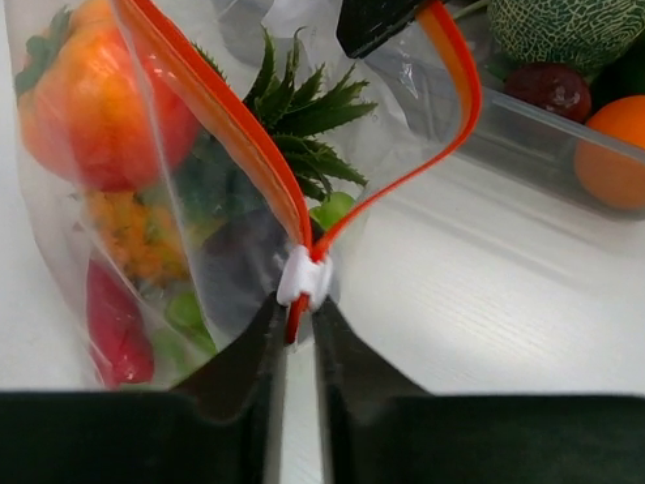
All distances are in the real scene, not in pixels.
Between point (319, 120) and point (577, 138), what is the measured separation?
0.186m

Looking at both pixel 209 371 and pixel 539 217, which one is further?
pixel 539 217

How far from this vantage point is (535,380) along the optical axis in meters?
0.317

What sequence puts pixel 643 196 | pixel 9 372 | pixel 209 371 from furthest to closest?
1. pixel 643 196
2. pixel 9 372
3. pixel 209 371

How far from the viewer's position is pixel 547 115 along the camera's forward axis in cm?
31.5

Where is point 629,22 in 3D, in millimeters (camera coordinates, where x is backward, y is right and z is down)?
(-371, 223, -159)

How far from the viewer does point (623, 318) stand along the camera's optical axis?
34.1 centimetres

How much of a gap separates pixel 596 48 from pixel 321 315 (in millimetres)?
364

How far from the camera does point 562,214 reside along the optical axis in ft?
1.255

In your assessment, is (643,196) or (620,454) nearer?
(620,454)

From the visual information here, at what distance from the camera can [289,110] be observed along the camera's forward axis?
0.225 metres

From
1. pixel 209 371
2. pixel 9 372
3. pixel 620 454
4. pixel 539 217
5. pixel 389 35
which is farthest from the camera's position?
pixel 539 217

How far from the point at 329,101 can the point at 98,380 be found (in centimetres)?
21.6

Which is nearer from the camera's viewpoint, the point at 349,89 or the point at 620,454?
the point at 620,454

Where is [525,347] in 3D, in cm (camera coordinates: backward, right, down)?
(-32.8, 13.0, 6.8)

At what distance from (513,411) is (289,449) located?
278mm

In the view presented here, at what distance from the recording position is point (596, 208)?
1.248 ft

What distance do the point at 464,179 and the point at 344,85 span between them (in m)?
0.197

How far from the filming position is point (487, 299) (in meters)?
0.344

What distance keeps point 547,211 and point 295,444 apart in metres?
0.248

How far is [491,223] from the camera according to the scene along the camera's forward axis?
1.234ft

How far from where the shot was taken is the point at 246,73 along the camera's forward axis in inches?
17.48

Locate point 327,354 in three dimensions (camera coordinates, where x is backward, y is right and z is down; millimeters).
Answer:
(-103, 1, 23)
